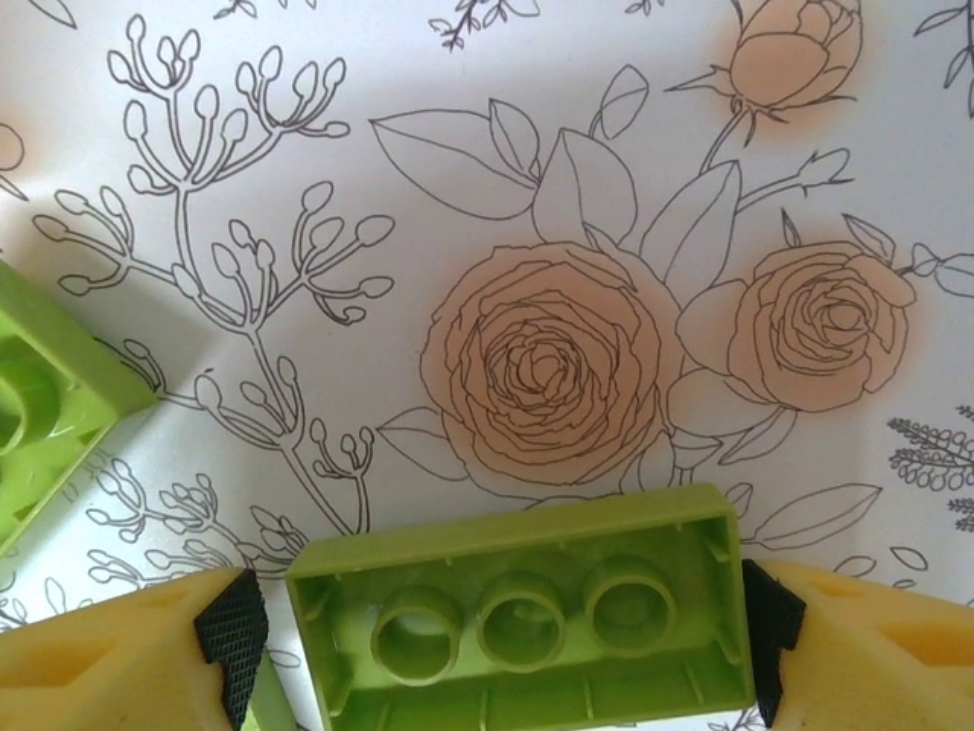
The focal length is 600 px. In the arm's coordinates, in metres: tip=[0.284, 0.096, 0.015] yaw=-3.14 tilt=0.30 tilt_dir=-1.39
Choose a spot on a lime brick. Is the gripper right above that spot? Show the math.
Lime brick: at (518, 617)
Where the gripper would land: (499, 591)
Offset right in the image ≈ 0.003 m
Offset up in the image ≈ -0.004 m
Image right, in the arm's axes = (cos(yaw), sin(yaw)) = (cos(-3.14), sin(-3.14)) = (-1.000, -0.002)
Image up, in the arm's axes = (-sin(yaw), cos(yaw)) = (0.002, -1.000)
Move = offset right * image right + offset up * image up = 0.003 * (-1.000, -0.002) + (-0.004) * (0.002, -1.000) = (-0.003, 0.004) m
Goal = tip + move = (0.284, 0.096) + (-0.003, 0.004) = (0.281, 0.100) m
Length of the move = sqrt((-0.003)^2 + 0.004^2) = 0.005 m
Lined up (within 0.02 m)? 0.005 < 0.02, so yes
